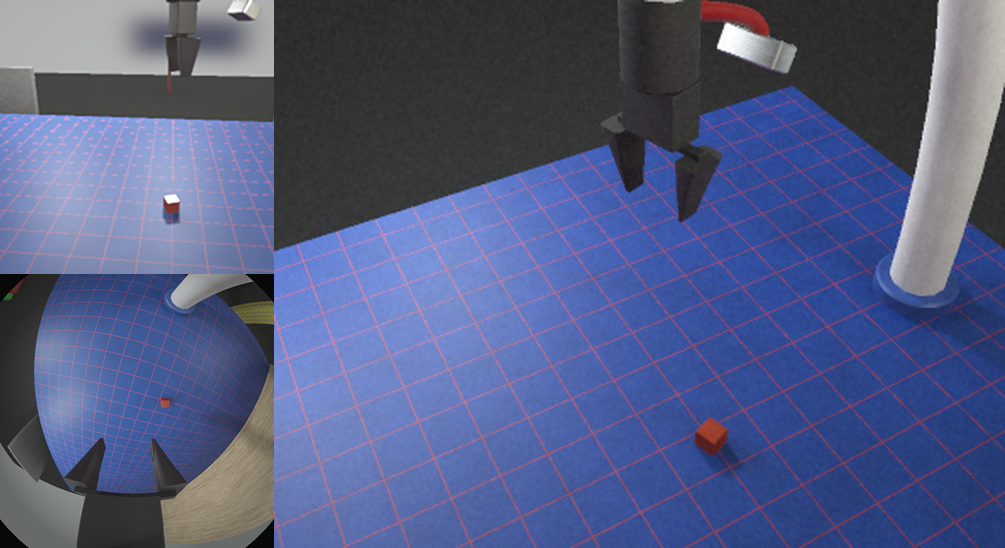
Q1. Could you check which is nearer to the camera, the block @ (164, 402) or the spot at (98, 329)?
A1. the spot at (98, 329)

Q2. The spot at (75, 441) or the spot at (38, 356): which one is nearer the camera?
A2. the spot at (38, 356)

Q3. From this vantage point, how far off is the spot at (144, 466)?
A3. roughly 51.3 cm

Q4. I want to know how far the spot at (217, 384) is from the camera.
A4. roughly 30.6 cm

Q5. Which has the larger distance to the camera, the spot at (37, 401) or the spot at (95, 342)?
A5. the spot at (37, 401)

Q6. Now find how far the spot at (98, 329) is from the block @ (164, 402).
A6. roughly 27.8 cm

